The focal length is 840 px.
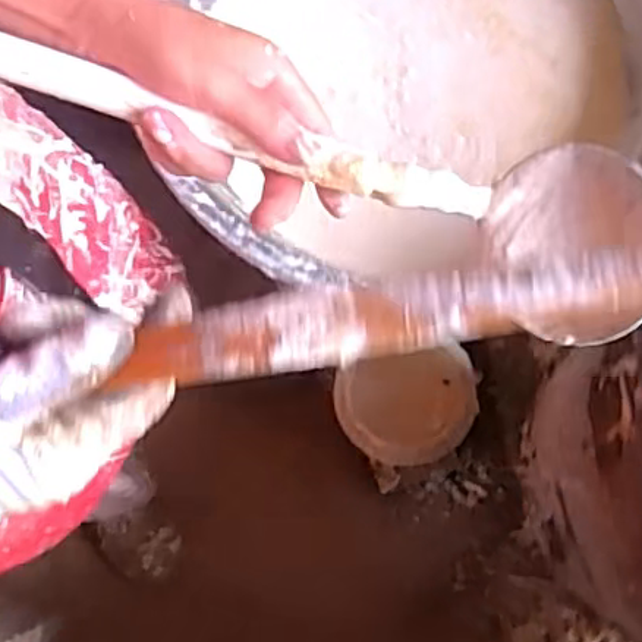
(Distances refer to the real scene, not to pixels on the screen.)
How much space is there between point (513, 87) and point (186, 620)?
3.069ft

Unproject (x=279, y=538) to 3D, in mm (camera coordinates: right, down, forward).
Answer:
(-60, 330, 1332)

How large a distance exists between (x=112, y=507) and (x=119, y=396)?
86.2cm

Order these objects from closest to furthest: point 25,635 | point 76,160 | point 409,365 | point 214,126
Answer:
1. point 214,126
2. point 76,160
3. point 409,365
4. point 25,635

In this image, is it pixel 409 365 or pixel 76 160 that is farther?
pixel 409 365

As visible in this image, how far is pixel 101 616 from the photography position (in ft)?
4.323

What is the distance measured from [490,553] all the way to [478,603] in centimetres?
7.2

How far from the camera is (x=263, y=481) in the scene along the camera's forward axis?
4.413ft

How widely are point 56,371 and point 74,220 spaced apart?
301 mm

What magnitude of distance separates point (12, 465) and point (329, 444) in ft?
3.332

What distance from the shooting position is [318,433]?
1.324 m

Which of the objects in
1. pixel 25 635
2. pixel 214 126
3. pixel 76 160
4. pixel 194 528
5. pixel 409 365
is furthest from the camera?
pixel 194 528

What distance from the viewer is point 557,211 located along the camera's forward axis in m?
0.396

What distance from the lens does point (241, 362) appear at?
331 mm

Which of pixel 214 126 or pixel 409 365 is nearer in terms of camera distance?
pixel 214 126

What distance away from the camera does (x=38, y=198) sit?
548mm

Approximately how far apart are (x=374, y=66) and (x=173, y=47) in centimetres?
47.6

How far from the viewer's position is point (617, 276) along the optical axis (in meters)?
0.312

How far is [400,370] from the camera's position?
35.75 inches

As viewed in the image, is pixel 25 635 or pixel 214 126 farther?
pixel 25 635

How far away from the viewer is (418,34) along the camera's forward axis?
32.11 inches

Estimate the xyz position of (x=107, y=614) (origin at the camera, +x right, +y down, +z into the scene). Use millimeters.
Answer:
(-311, 430, 1320)

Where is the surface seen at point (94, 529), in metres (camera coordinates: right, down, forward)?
(-0.319, 0.294, 1.262)
